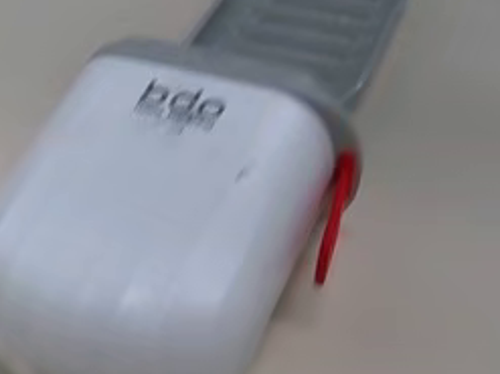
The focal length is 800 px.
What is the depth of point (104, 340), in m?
0.153
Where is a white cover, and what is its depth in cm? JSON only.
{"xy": [146, 239], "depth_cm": 15.7}
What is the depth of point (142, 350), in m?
0.152
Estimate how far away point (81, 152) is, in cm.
17.3
